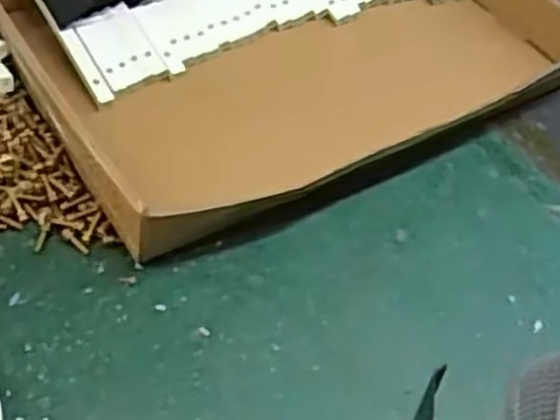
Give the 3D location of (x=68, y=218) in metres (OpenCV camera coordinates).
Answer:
(-0.142, 0.006, 0.526)

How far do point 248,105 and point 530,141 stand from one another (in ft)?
0.73

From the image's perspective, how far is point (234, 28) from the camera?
0.66m

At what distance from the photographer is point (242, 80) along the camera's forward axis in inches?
25.16

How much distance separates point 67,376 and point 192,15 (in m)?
0.33

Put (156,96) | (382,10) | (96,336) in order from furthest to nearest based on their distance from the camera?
(382,10), (156,96), (96,336)

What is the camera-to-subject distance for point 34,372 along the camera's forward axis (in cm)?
46.2

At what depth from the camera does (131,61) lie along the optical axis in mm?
617

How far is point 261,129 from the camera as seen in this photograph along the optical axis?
23.92 inches

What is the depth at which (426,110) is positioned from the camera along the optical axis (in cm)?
64.4

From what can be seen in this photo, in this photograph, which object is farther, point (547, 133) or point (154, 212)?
point (547, 133)

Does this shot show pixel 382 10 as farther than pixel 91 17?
Yes

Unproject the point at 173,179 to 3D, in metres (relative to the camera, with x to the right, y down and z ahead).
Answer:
(-0.072, -0.021, 0.533)

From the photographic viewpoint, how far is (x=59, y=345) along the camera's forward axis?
18.66 inches

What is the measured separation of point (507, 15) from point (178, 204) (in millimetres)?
376

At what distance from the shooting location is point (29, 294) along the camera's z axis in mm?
494

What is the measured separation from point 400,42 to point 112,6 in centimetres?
24.9

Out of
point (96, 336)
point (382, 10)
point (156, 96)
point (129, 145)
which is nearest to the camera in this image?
point (96, 336)

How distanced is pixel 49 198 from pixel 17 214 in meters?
0.02

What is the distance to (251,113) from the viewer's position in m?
0.62

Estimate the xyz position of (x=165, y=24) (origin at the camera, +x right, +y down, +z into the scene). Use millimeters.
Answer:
(-94, -153, 646)

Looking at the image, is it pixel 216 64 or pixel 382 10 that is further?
pixel 382 10

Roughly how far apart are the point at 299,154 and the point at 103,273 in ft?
0.57
